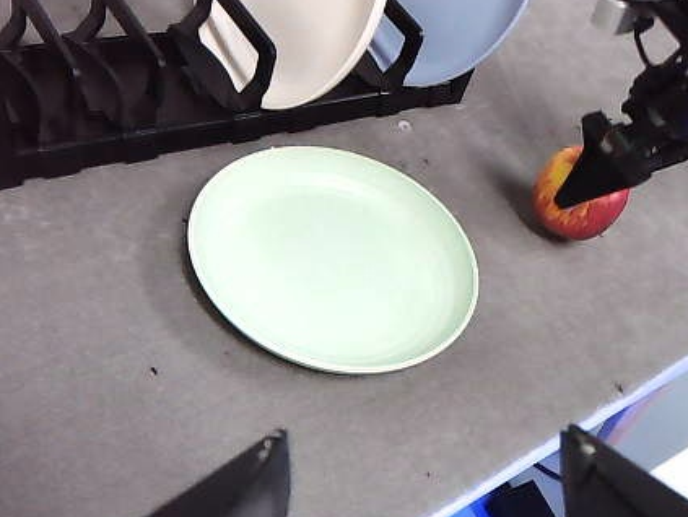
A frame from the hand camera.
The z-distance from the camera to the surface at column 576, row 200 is 22 inches.
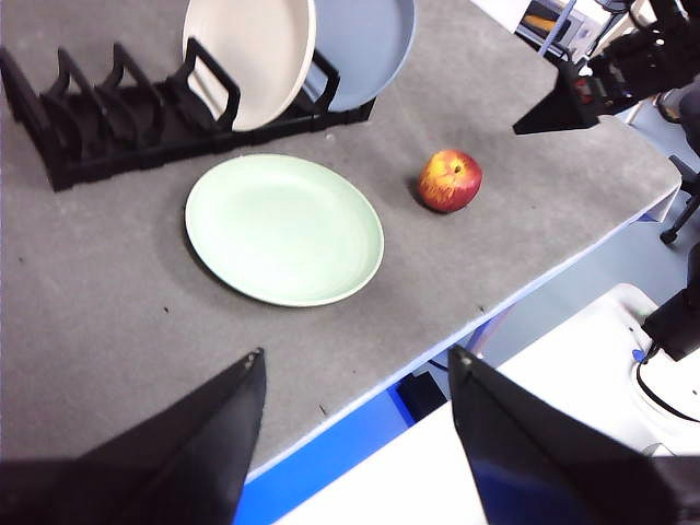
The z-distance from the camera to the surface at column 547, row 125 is 22 inches.
